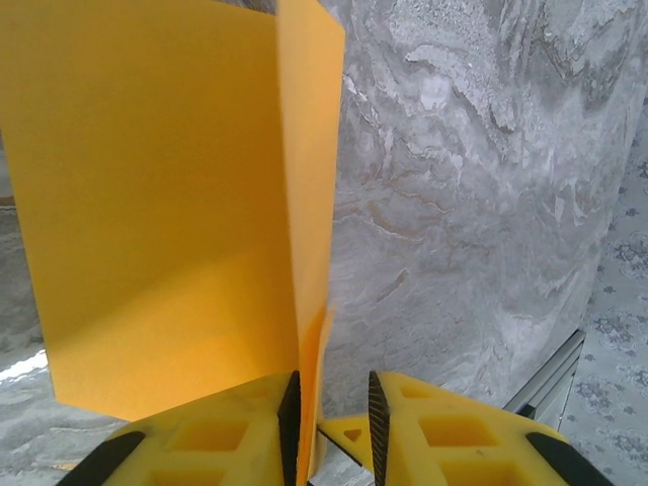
The surface at x=414, y=153 or the surface at x=434, y=294, which one's closer? Reply in plain English.
Measured from the camera, the closer of the surface at x=434, y=294 and the surface at x=414, y=153 is the surface at x=414, y=153.
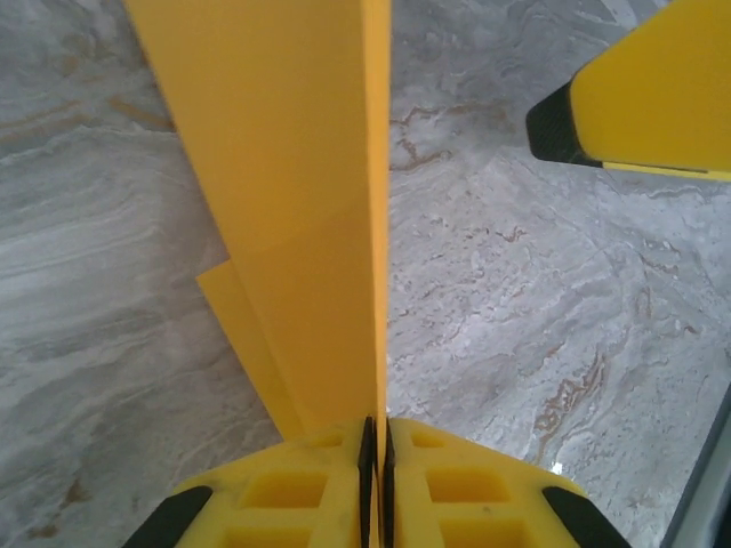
The surface at x=552, y=284 or the surface at x=330, y=452, which one's closer? Reply in plain English.
Measured from the camera, the closer of the surface at x=330, y=452 and the surface at x=552, y=284 is the surface at x=330, y=452.
